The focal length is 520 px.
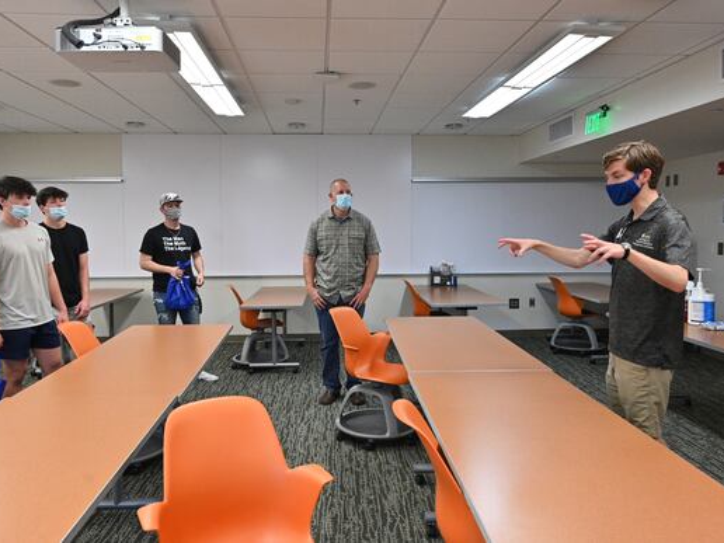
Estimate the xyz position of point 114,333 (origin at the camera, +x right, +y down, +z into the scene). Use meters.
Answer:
(-3.16, 0.79, 6.60)

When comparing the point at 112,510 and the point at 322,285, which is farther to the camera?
the point at 322,285

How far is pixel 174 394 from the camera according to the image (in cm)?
214

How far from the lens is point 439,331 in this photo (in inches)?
136

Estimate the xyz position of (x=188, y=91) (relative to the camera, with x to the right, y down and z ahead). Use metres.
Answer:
(-1.49, -1.54, 4.45)

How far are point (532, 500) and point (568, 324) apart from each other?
5304 millimetres

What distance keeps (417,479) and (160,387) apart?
156 centimetres

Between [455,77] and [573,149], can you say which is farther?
[573,149]

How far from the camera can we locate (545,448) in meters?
1.63

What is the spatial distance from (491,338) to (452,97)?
8.29 ft

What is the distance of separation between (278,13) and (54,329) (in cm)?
225

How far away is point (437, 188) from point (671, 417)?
3.76 meters

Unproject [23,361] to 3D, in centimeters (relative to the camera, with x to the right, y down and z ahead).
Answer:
(-195, 52, 296)

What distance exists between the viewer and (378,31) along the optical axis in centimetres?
314

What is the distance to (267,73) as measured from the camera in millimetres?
3984

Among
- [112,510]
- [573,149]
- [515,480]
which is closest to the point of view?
[515,480]

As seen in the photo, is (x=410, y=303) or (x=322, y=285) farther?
(x=410, y=303)

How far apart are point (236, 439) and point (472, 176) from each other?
18.9 ft

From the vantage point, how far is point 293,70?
3.92 m

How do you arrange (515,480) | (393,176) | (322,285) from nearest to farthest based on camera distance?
(515,480), (322,285), (393,176)

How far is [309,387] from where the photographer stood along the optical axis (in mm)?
4757

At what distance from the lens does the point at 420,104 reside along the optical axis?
5.03 meters

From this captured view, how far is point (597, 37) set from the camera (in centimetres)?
316
